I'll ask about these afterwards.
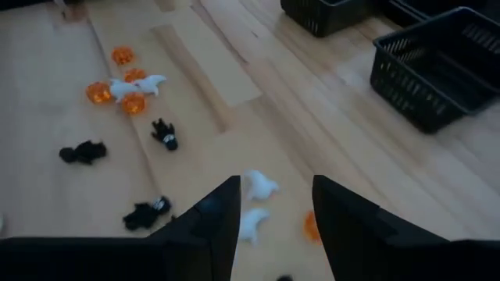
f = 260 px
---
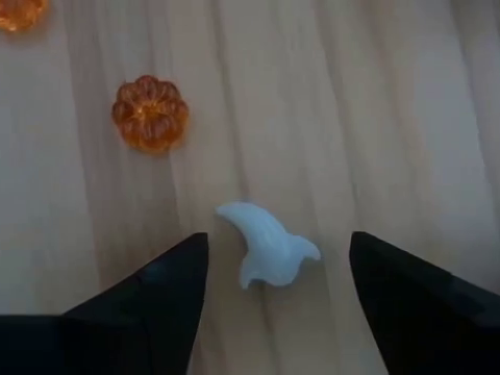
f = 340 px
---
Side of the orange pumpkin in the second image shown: left.
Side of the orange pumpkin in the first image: left.
